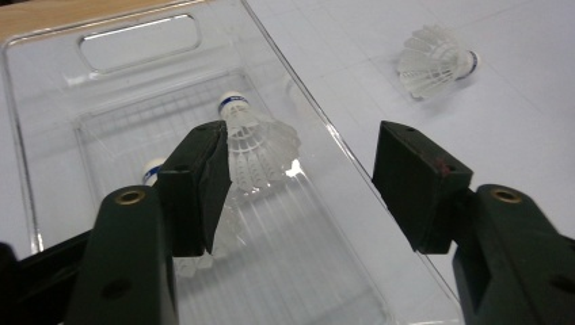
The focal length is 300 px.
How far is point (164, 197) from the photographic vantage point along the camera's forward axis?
0.258 feet

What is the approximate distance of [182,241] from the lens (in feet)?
0.273
